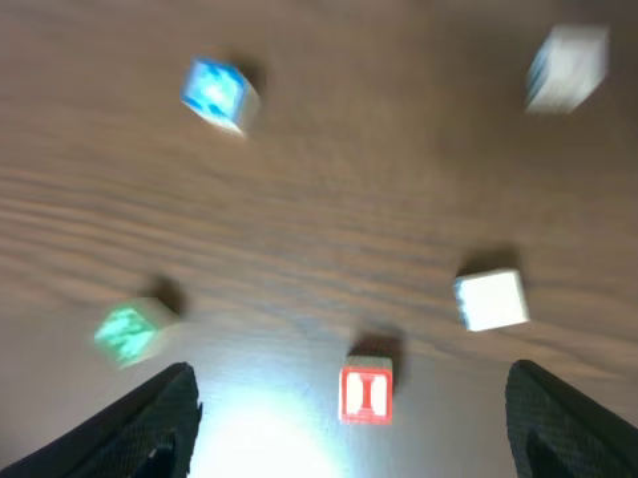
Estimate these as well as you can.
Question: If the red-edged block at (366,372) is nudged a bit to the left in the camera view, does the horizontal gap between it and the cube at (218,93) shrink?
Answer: Yes.

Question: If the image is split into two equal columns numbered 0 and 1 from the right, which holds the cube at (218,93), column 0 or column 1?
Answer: Column 1.

